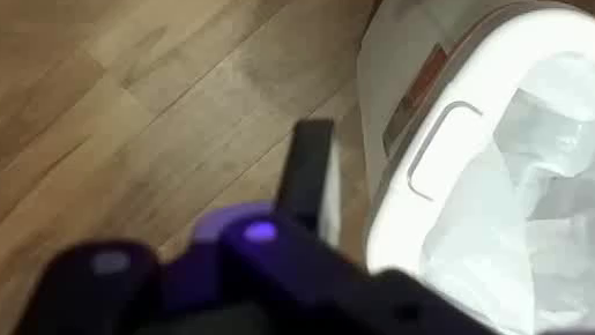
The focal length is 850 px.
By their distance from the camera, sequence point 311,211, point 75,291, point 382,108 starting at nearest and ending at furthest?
point 75,291 → point 311,211 → point 382,108

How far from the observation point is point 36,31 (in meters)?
1.23

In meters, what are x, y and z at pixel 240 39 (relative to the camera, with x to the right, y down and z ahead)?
(-0.081, -0.186, 1.238)

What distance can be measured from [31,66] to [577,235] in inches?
30.69

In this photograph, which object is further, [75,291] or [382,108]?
[382,108]

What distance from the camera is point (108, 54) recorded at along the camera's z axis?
1.24m

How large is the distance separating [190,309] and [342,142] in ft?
3.90

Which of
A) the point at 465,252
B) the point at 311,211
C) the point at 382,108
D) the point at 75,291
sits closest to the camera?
the point at 75,291

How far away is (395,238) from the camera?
0.72m

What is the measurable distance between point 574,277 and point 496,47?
362 mm

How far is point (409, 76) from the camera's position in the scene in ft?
2.74

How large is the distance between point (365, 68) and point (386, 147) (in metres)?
0.32

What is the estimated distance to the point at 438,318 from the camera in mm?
92

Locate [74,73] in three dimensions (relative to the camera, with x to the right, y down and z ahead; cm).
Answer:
(-31.2, -13.6, 124.9)

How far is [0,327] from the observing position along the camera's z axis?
1.39 metres

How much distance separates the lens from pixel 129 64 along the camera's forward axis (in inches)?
49.04

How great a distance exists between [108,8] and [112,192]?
0.910 feet

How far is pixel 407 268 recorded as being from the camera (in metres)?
0.73

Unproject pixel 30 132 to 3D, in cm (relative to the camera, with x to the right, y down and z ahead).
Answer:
(-37.7, -5.4, 127.9)

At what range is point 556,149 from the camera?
979 mm

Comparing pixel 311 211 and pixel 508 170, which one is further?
pixel 508 170

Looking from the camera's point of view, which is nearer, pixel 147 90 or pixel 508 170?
pixel 508 170

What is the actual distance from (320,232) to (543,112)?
2.911 feet
